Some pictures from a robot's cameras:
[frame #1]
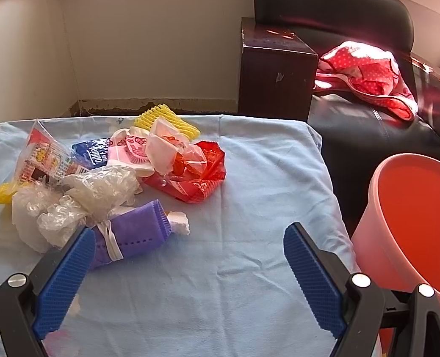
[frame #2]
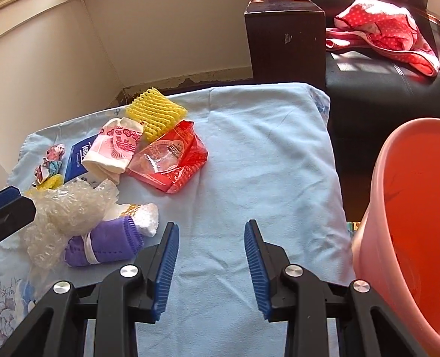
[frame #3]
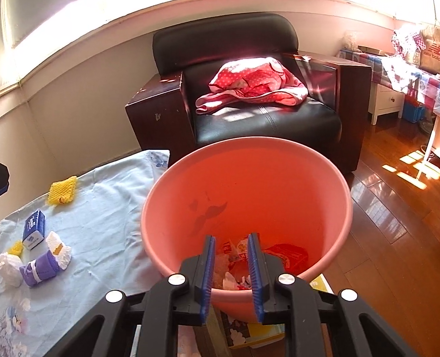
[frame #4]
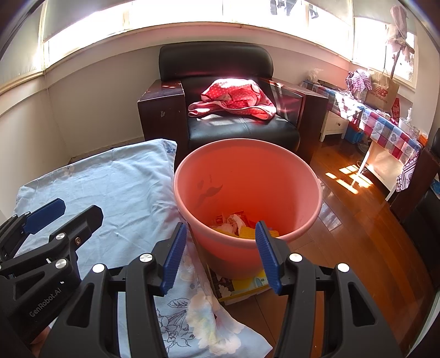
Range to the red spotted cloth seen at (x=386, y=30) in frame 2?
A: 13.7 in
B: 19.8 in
B
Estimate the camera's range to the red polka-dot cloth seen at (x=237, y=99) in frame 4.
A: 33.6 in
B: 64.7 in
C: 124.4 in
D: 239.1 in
A
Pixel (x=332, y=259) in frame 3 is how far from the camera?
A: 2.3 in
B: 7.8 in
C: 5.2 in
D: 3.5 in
C
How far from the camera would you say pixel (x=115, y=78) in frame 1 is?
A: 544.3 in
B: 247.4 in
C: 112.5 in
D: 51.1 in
D
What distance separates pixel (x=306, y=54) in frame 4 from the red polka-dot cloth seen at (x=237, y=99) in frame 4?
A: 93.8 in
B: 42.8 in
B
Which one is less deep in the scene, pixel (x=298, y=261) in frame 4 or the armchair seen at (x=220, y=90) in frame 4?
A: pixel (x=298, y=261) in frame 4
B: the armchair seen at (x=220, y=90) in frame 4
A
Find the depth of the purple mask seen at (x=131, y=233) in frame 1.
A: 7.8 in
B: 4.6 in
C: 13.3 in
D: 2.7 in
A
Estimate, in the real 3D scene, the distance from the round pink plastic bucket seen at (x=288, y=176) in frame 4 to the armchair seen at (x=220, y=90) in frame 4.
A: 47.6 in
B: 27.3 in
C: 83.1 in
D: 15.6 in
B
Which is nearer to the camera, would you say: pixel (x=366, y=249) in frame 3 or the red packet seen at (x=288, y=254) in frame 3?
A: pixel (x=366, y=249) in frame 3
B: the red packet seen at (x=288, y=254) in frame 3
B
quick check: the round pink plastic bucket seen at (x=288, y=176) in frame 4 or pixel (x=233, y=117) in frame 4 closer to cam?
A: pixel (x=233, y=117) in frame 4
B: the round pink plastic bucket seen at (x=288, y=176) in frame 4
B
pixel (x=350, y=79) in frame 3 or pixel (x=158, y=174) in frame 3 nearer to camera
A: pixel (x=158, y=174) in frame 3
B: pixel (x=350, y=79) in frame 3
A
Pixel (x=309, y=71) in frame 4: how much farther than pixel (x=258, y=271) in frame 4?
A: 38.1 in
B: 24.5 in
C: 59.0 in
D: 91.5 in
A
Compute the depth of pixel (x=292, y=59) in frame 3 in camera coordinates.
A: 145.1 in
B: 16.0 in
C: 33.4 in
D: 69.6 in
C
